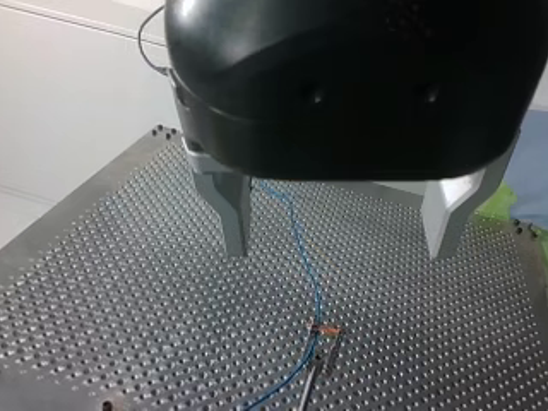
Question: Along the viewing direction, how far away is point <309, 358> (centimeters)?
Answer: roughly 64.8 cm

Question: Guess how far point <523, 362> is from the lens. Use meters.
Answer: roughly 0.700 m

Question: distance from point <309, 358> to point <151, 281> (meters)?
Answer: roughly 0.242 m

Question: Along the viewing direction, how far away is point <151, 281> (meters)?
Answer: roughly 0.724 m

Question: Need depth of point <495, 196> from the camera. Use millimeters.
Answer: roughly 1057 mm

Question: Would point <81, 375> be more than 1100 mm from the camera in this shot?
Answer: no

